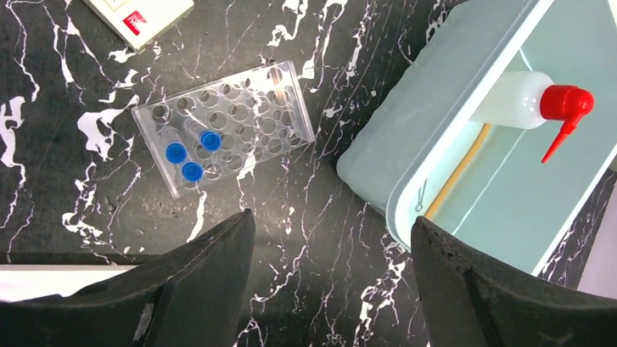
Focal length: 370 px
Input: Would the teal bin located at (523, 16) appear on the left or right if this photo were shown mirrored?
Output: left
Input: If the robot pushed the red-nozzled wash bottle located at (525, 101) sideways toward the blue cap located at (176, 152), would it push to the left or right, as seen by the camera?
Output: left
Input: Suppose a bug flipped the camera feed horizontally. Would the red-nozzled wash bottle located at (525, 101) then show up to the left or right of the blue cap located at (176, 152)?
Output: left
Input: In 'the blue cap located at (176, 152) is ___ the camera than the red-nozzled wash bottle located at (525, 101)', which phrase, farther from or closer to, would make the sentence right?
Output: closer to
Input: Splitting the photo down the middle, which half would be wrong to throw away if the part of the teal bin located at (523, 16) is needed, right or left?
Output: right
Input: A shout from the camera bounces off each object. Which of the red-nozzled wash bottle located at (525, 101) or the blue cap located at (176, 152) sends its echo back quicker?
Output: the blue cap
